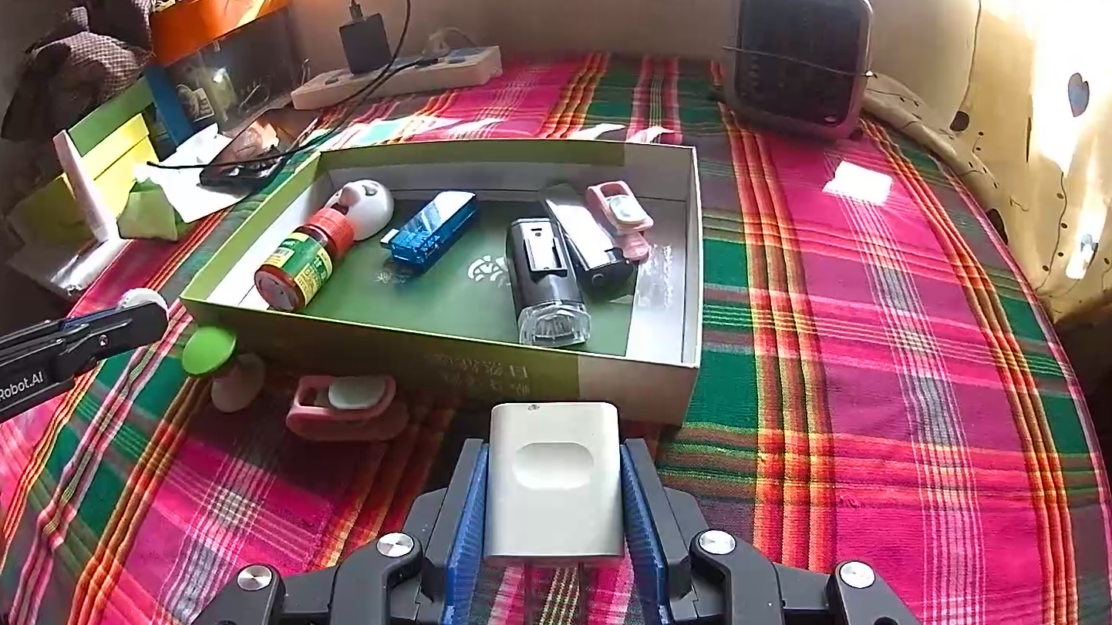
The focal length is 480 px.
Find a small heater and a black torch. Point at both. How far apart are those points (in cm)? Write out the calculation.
Small heater: at (799, 48), depth ≈ 26.8 cm
Black torch: at (544, 280), depth ≈ 18.7 cm
Gap across the image ≈ 26.5 cm
Depth gap = 26.8 - 18.7 = 8.1 cm
Straight-line distance = √(gap across the image² + depth gap²) = √(26.5² + 8.1²) = 27.7 cm
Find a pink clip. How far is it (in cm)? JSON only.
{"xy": [621, 210], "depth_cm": 21.5}
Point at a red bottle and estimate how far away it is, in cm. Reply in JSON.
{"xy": [304, 268], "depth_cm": 20.7}
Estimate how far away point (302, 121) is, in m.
0.41
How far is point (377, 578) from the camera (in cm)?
6.7
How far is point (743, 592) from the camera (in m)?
0.06
